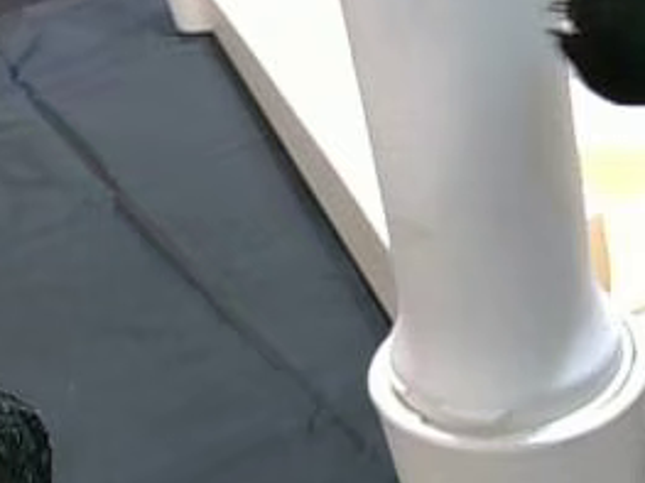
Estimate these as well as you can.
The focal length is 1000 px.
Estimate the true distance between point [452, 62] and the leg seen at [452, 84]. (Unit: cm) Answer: ~0.3cm.
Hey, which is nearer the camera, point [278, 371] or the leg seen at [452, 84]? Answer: The leg seen at [452, 84].
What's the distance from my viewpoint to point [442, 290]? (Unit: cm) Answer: ~16.4cm.
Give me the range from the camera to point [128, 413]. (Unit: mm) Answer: ~253mm.
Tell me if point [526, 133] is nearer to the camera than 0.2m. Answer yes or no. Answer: Yes.
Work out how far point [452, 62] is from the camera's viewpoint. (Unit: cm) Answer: ~14.1cm.
